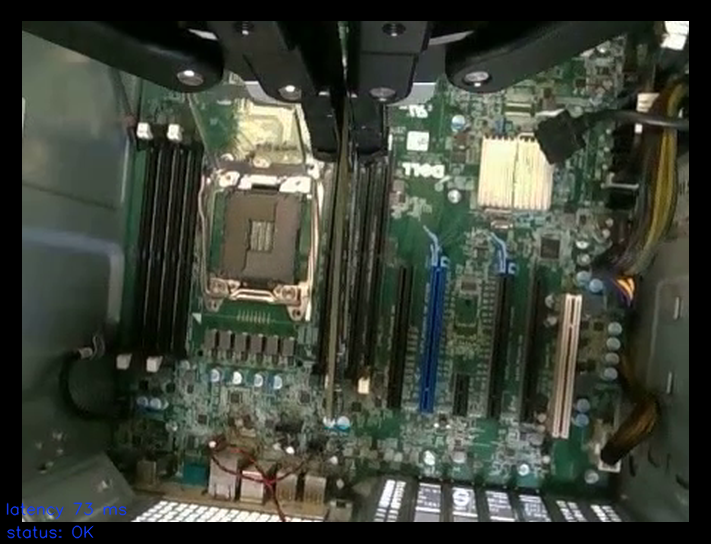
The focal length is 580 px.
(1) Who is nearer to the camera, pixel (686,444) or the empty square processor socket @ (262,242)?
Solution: Pixel (686,444).
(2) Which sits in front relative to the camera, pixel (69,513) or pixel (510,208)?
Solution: Pixel (69,513).
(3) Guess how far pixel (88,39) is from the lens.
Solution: Around 9.4 centimeters.
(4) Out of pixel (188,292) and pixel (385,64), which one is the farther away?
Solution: Pixel (188,292).
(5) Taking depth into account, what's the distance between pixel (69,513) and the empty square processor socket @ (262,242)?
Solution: Around 18.5 centimeters.
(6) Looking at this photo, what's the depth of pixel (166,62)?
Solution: Around 10.3 centimeters.
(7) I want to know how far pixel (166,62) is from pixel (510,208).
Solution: Around 28.0 centimeters.
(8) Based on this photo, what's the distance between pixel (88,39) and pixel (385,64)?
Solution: Around 4.7 centimeters.
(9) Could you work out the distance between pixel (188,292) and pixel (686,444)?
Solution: Around 30.1 centimeters.
